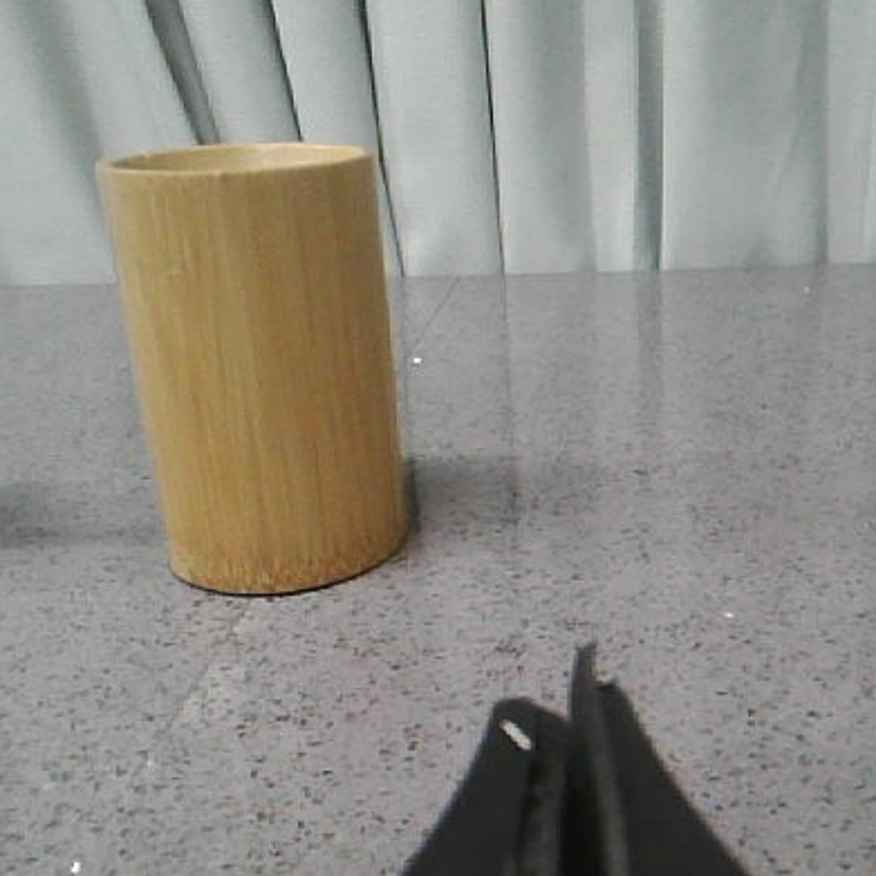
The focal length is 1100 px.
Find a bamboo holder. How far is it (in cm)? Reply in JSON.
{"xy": [247, 245], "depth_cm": 30.9}
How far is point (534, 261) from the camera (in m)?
0.764
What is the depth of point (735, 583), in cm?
34.4
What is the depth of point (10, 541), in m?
0.399
